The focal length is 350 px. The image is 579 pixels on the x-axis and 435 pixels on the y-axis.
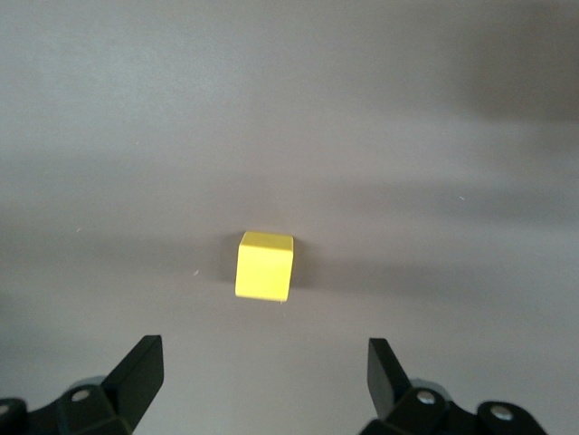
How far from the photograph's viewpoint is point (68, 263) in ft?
1.23

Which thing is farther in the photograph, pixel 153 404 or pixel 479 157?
pixel 153 404

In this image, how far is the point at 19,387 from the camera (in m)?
0.42

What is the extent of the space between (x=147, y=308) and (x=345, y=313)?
8.62 inches

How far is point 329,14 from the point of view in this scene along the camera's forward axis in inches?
12.15

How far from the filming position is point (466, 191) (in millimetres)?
348

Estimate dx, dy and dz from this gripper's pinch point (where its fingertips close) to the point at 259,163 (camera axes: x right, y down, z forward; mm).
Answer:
(-21, -114, 181)

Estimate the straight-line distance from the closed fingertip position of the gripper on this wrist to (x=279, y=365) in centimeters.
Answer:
26.4

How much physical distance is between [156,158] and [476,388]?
1.444 feet

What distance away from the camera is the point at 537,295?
37.6 centimetres

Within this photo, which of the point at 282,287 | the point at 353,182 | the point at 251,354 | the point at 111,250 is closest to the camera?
the point at 282,287

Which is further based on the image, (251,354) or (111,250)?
(251,354)

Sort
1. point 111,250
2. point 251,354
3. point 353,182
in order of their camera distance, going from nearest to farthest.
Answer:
point 353,182 → point 111,250 → point 251,354

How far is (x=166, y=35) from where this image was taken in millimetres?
315

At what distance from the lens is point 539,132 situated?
0.33 meters

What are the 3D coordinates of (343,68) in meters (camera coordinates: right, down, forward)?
(0.047, -0.138, 0.320)

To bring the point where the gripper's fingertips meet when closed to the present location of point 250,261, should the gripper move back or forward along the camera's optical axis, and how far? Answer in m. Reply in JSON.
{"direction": "forward", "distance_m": 0.156}

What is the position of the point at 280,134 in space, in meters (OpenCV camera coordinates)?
(-0.011, -0.081, 0.337)

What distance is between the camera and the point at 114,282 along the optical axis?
380 mm

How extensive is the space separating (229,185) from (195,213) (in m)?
0.05

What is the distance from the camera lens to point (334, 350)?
0.40 meters

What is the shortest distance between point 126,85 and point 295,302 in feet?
0.90

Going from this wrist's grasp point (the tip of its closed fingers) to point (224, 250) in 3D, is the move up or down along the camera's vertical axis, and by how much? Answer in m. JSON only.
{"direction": "up", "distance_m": 0.026}

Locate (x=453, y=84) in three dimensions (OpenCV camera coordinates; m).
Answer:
(0.150, -0.124, 0.322)

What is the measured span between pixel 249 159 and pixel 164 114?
91mm

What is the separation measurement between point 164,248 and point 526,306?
0.40 m

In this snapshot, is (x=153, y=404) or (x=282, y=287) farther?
(x=153, y=404)
